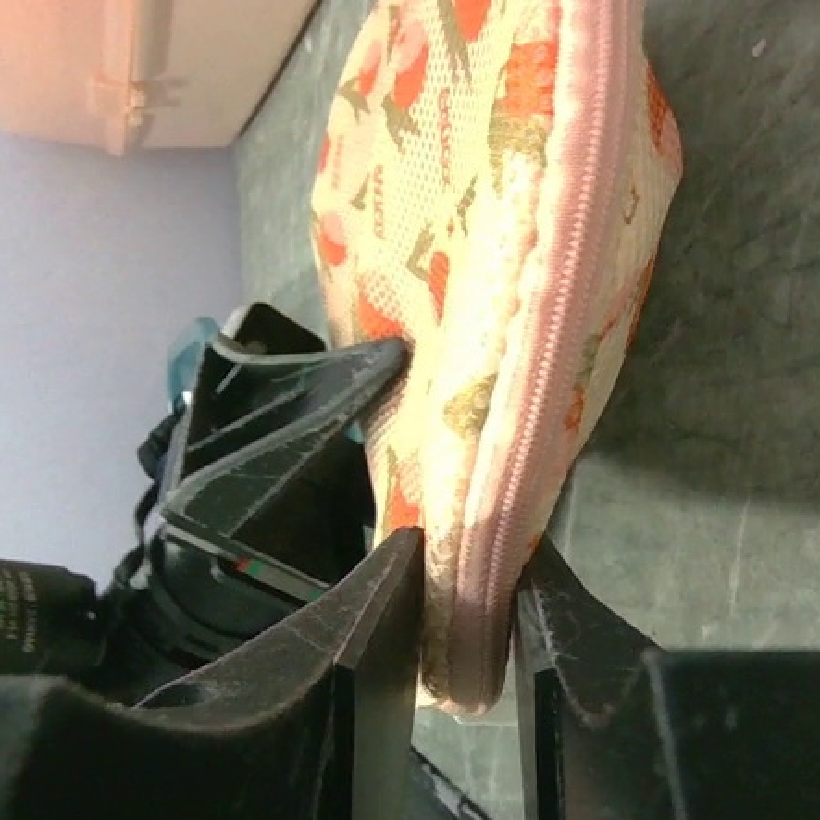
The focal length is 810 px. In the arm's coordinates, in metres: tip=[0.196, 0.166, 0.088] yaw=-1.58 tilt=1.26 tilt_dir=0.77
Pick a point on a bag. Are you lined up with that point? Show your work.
Bag: at (498, 171)
Spot straight below the gripper: (791, 504)
Gap right in the picture: about 0.029 m (as if seen from straight overhead; perspective puts the point's pixel left of the landing spot)
Gap up in the picture: about 0.061 m
Picture right, in the arm's axes = (cos(yaw), sin(yaw)) = (cos(-1.58), sin(-1.58)) = (-0.009, -1.000)
Picture up, in the arm's axes = (-sin(yaw), cos(yaw)) = (1.000, -0.009)
Move = gap right * picture right + gap up * picture up = 0.029 * (-0.009, -1.000) + 0.061 * (1.000, -0.009) = (0.061, -0.030) m
New position = tip + move = (0.196, 0.166) + (0.061, -0.030) = (0.257, 0.136) m
Distance to move = sqrt(0.061^2 + (-0.030)^2) = 0.068 m
Lined up (within 0.02 m)? 0.068 >= 0.02, so no
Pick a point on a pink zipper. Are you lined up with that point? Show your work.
Pink zipper: at (585, 69)
Spot straight below the gripper: (791, 504)
Gap right in the picture: about 0.036 m (as if seen from straight overhead; perspective puts the point's pixel left of the landing spot)
Gap up in the picture: about 0.073 m
Picture right, in the arm's axes = (cos(yaw), sin(yaw)) = (cos(-1.58), sin(-1.58)) = (-0.009, -1.000)
Picture up, in the arm's axes = (-sin(yaw), cos(yaw)) = (1.000, -0.009)
Move = gap right * picture right + gap up * picture up = 0.036 * (-0.009, -1.000) + 0.073 * (1.000, -0.009) = (0.073, -0.037) m
New position = tip + move = (0.196, 0.166) + (0.073, -0.037) = (0.269, 0.129) m
Distance to move = sqrt(0.073^2 + (-0.037)^2) = 0.082 m
Lined up (within 0.02 m)? 0.082 >= 0.02, so no
